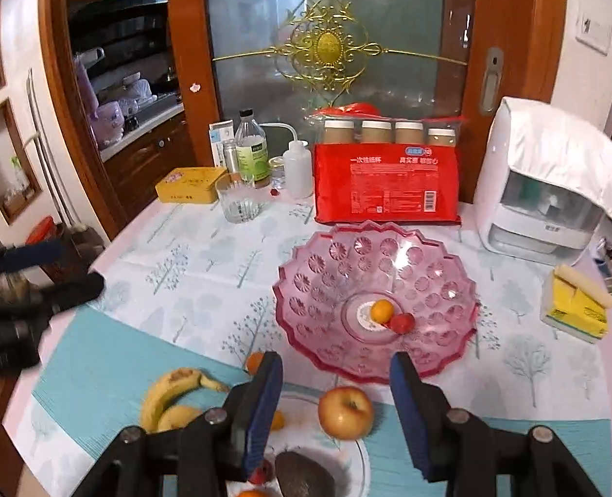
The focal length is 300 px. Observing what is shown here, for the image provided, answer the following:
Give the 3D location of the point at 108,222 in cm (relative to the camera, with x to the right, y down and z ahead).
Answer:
(-99.5, -15.6, 125.4)

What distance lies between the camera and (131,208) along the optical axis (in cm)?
141.5

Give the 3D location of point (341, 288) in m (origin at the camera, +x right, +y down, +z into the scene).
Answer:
(0.056, 0.062, 0.459)

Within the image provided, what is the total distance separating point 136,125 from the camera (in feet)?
4.477

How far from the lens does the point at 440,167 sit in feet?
1.666

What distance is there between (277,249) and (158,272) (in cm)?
24.3

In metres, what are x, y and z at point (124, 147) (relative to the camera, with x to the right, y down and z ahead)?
(-0.959, -0.549, 1.291)

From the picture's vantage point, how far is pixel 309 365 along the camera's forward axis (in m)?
0.376

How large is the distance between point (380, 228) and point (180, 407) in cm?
39.2

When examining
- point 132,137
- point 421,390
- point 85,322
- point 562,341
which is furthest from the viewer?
point 132,137

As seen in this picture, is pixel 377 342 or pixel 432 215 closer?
pixel 377 342

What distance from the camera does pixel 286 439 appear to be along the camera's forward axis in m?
0.301

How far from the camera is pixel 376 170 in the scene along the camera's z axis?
1.702 feet

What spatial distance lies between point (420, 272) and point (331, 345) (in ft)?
0.618

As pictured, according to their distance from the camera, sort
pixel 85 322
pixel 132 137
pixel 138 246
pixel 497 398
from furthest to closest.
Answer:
1. pixel 132 137
2. pixel 138 246
3. pixel 85 322
4. pixel 497 398

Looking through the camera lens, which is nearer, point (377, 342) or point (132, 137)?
point (377, 342)

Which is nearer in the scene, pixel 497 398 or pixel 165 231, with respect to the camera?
pixel 497 398

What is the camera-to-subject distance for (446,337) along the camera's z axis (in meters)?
0.339

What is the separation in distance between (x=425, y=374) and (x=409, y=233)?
0.242 m

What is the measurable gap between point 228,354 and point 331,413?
0.184 meters

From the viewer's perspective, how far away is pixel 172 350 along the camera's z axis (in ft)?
1.328

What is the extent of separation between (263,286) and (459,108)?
21.76 inches

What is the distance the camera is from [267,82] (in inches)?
25.98
